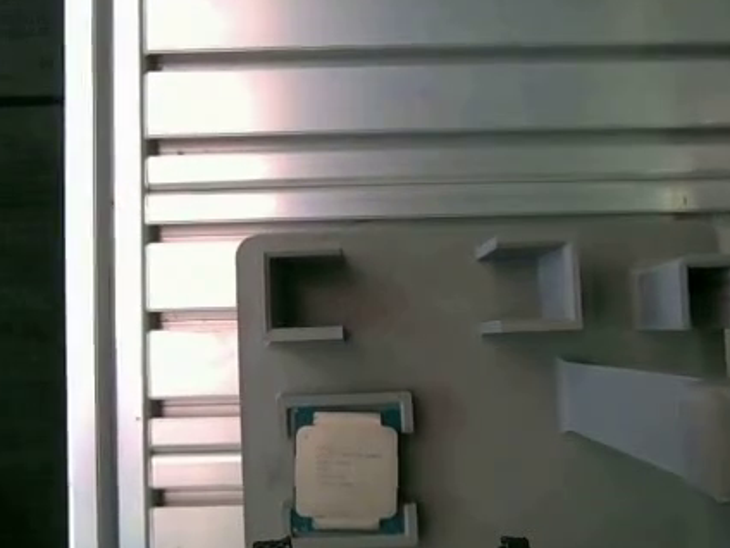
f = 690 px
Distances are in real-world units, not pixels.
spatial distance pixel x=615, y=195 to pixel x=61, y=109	110 cm.
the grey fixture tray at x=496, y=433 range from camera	30 cm.
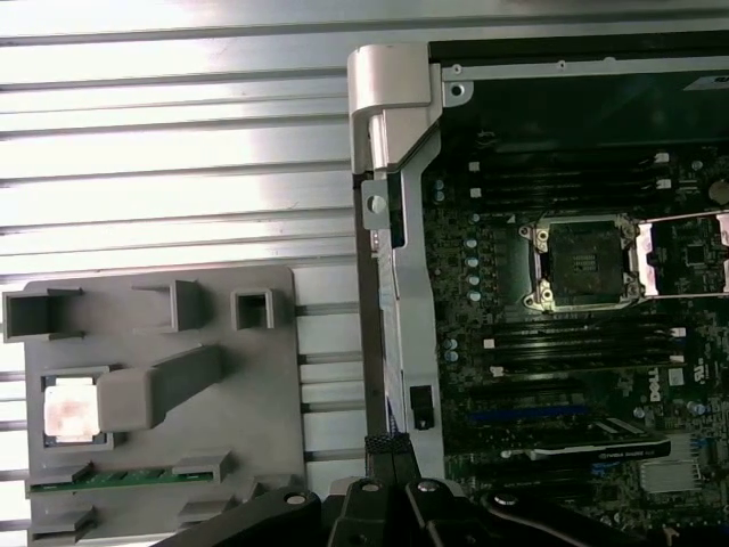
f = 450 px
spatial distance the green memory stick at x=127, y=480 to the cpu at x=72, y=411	7 cm.
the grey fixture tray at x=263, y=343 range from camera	37 cm.
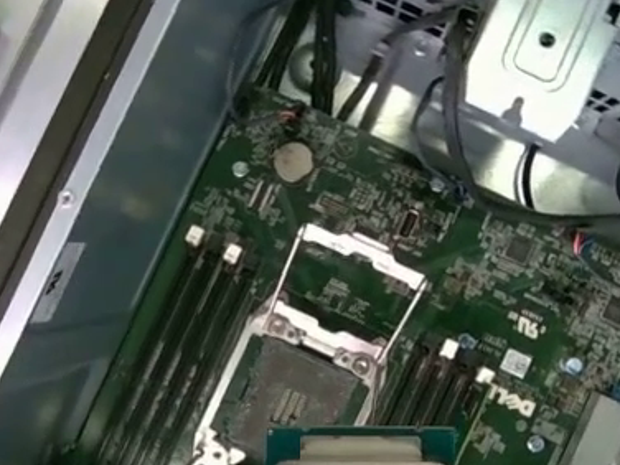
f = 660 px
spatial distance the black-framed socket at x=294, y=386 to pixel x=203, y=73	16 cm.
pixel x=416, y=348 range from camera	32 cm.
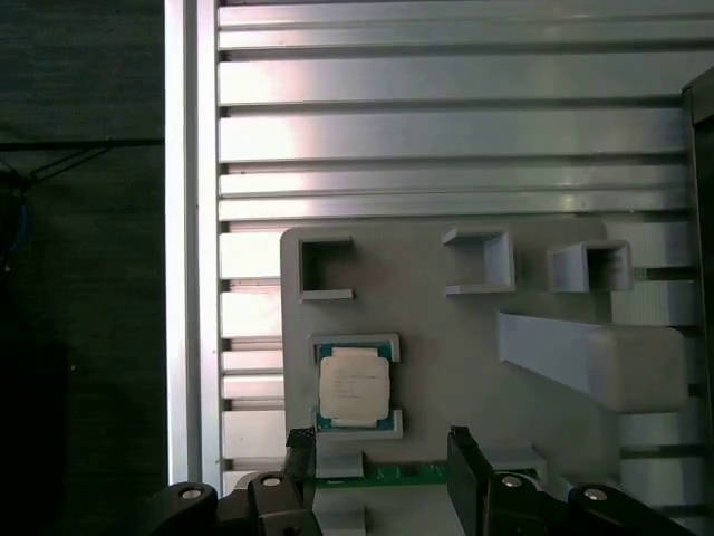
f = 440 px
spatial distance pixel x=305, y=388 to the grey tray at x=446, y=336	10 cm.
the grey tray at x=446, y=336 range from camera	29 cm.
